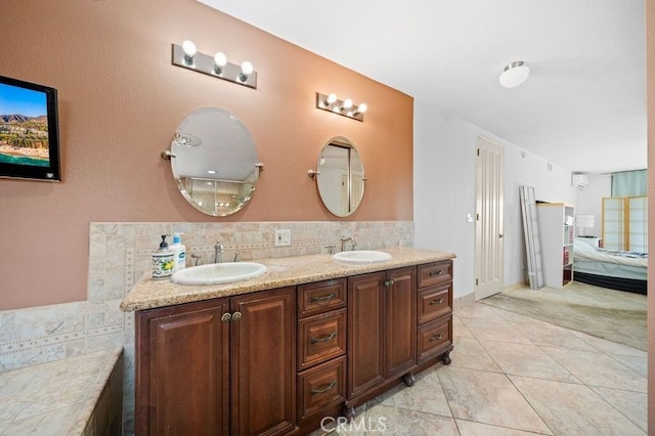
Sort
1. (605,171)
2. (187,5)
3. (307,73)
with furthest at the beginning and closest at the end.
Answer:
(605,171), (307,73), (187,5)

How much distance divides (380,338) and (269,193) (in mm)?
1207

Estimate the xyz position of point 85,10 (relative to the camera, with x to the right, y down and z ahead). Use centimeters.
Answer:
(-121, -104, 125)

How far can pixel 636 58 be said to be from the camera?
6.48 ft

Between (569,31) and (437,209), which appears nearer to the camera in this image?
(569,31)

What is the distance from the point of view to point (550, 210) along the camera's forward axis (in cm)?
438

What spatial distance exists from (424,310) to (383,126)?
1709 millimetres

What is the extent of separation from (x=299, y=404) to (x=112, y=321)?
3.43 feet

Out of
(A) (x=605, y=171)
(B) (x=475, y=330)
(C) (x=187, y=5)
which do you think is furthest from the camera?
(A) (x=605, y=171)

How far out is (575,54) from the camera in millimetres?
1961

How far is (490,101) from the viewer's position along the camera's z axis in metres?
2.77

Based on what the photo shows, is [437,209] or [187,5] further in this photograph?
[437,209]

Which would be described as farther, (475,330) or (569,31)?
(475,330)

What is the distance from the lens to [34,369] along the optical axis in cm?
109

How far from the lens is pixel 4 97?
107 centimetres

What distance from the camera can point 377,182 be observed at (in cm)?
241

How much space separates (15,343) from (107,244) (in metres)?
0.52

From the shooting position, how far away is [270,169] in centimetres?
178

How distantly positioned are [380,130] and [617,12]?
1612 mm

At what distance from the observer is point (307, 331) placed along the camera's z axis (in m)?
1.29

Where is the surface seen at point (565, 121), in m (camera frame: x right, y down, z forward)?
(3.11, -1.26, 3.27)

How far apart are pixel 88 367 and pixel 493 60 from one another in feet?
10.8

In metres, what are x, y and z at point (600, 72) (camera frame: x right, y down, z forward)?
(2.37, -1.27, 2.18)
